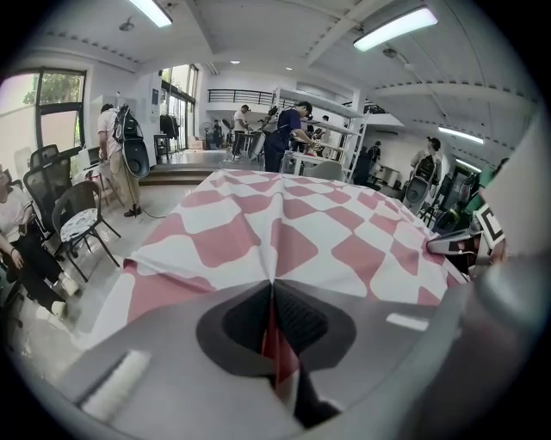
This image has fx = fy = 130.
What's the range from the camera to point x=167, y=186?
Answer: 2.23 meters.
Which one's nearer, point x=345, y=129 or point x=194, y=162?
Answer: Point x=345, y=129.
Determine whether point x=176, y=183 or point x=216, y=167 is closer to the camera.
Answer: Point x=176, y=183.
Estimate the distance between the camera and point x=155, y=169.
Answer: 2.44 meters.
What is the depth value of point x=162, y=181?
Answer: 2.26 meters.
